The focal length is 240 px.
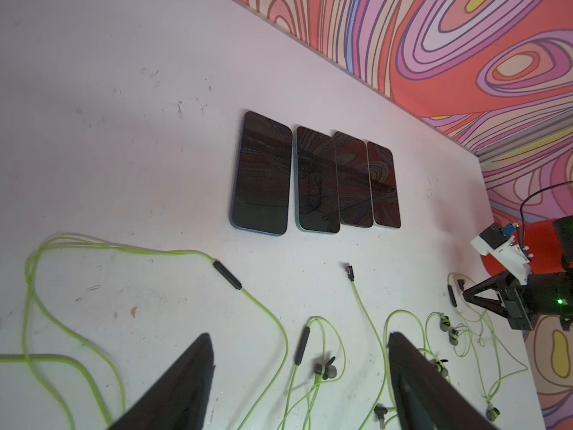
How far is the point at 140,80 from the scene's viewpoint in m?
0.27

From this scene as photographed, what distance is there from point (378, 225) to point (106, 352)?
36.5cm

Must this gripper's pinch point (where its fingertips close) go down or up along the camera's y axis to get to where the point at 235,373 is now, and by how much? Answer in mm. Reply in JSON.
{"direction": "down", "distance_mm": 94}

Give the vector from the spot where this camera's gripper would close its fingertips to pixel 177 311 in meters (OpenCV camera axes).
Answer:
(-0.105, 0.034, 0.133)

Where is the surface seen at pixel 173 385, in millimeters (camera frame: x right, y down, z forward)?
(-32, 45, 70)

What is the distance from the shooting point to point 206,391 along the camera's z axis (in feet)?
0.29

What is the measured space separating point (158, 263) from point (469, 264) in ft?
1.96

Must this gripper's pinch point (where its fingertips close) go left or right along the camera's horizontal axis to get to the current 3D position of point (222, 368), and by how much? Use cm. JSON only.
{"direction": "left", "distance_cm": 6.5}

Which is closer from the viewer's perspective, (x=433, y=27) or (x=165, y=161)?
(x=165, y=161)

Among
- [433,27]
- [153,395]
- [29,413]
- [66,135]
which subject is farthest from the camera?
[433,27]

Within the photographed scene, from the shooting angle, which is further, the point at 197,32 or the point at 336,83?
the point at 336,83

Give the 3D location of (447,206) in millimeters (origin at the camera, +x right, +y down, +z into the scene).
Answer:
(370, -17, 527)

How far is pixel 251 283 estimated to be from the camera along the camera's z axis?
0.878 feet

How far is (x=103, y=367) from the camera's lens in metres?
0.20

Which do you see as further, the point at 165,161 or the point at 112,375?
the point at 165,161

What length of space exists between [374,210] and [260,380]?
279 mm

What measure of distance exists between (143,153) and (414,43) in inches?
19.99

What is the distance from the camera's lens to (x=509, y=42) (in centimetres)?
43.6

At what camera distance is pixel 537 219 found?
59.8 centimetres

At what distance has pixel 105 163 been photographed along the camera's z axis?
23.2 centimetres

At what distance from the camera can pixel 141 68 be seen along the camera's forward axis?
0.891 feet

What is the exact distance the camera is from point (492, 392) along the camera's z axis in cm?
42.8

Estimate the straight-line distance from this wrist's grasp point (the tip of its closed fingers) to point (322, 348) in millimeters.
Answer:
220

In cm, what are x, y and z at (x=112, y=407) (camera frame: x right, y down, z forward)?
(-13.1, 13.8, 19.3)

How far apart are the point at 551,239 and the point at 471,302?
0.20 m

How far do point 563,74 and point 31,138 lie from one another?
2.936 ft

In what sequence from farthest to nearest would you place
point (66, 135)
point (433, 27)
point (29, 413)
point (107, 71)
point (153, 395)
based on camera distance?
point (433, 27)
point (107, 71)
point (66, 135)
point (29, 413)
point (153, 395)
